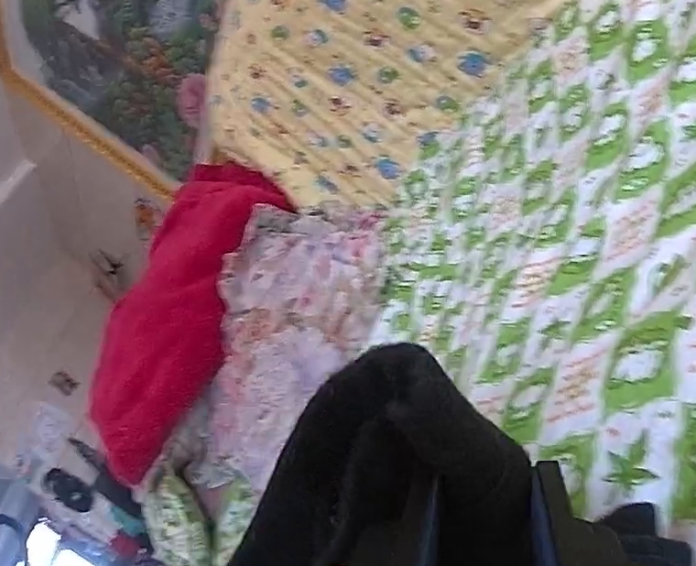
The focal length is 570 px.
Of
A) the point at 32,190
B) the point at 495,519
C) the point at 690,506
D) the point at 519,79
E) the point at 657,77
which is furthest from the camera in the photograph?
the point at 32,190

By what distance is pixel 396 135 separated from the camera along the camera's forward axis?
67.6 cm

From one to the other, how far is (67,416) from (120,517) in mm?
623

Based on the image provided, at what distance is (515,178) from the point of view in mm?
437

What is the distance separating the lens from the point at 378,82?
630 millimetres

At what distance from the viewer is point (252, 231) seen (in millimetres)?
827

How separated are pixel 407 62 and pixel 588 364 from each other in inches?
17.89

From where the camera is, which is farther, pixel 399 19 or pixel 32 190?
pixel 32 190

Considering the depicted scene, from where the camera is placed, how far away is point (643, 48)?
1.020ft

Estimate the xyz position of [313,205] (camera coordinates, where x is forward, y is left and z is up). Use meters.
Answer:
(0.826, 0.052, 0.113)

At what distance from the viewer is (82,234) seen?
2543 mm

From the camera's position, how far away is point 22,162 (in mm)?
2177

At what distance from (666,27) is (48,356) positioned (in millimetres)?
3216

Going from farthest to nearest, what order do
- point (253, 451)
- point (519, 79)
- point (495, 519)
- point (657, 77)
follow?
point (253, 451)
point (519, 79)
point (657, 77)
point (495, 519)

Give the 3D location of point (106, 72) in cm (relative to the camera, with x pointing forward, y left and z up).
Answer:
(136.5, 68.2, 56.7)

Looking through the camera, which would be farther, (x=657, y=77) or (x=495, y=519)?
(x=657, y=77)

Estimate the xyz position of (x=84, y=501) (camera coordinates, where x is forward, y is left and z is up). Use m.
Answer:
(2.664, 1.492, -1.107)

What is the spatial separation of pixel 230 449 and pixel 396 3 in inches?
22.99

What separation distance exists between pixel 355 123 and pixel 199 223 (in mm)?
320

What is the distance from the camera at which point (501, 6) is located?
475 mm

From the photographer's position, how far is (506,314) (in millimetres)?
350

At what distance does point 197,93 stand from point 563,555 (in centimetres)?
133.9

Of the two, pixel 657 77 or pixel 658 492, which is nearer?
pixel 658 492
